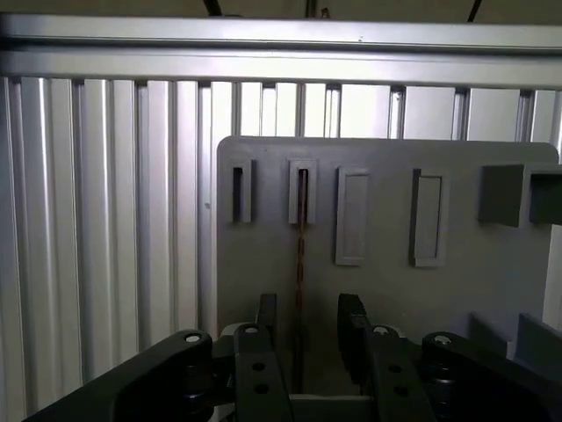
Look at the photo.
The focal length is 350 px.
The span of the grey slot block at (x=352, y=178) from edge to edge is 0.7in.
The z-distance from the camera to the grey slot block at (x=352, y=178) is 8.0in.
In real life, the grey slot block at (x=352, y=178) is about 2.3in long.
